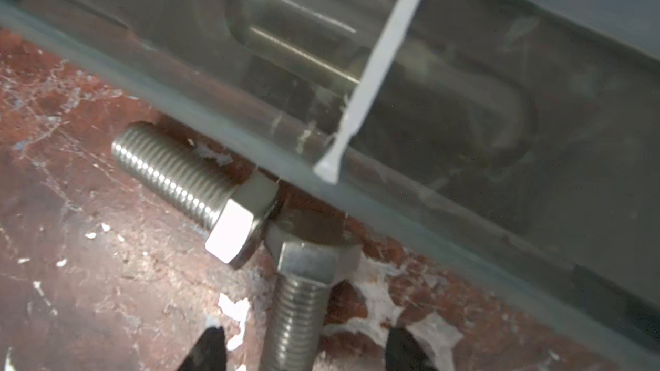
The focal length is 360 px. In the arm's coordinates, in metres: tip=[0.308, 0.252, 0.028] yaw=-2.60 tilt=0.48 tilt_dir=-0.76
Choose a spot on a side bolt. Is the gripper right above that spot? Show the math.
Side bolt: pixel (186, 189)
Going straight down, the gripper lands at: (299, 338)
Error right in the image ≈ -0.031 m
Error up in the image ≈ 0.037 m
Image right, in the arm's axes = (cos(yaw), sin(yaw)) = (cos(-2.60), sin(-2.60)) = (-0.857, -0.516)
Image up, in the arm's axes = (-sin(yaw), cos(yaw)) = (0.516, -0.857)
Move = error right × image right + error up × image up = -0.031 × (-0.857, -0.516) + 0.037 × (0.516, -0.857) = (0.046, -0.016) m
Target = tip + move = (0.308, 0.252) + (0.046, -0.016) = (0.354, 0.236) m
Length of the move = √(0.046² + (-0.016)²) = 0.049 m
Lined up (within 0.02 m)? 0.049 ≥ 0.02, so no
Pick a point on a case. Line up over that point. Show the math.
Case: pixel (519, 162)
Going straight down, the gripper lands at: (299, 338)
Error right in the image ≈ 0.063 m
Error up in the image ≈ 0.045 m
Image right, in the arm's axes = (cos(yaw), sin(yaw)) = (cos(-2.60), sin(-2.60)) = (-0.857, -0.516)
Image up, in the arm's axes = (-sin(yaw), cos(yaw)) = (0.516, -0.857)
Move = error right × image right + error up × image up = 0.063 × (-0.857, -0.516) + 0.045 × (0.516, -0.857) = (-0.031, -0.071) m
Target = tip + move = (0.308, 0.252) + (-0.031, -0.071) = (0.277, 0.181) m
Length of the move = √((-0.031)² + (-0.071)²) = 0.077 m
Lined up before the move (within 0.02 m)? 0.077 ≥ 0.02, so no
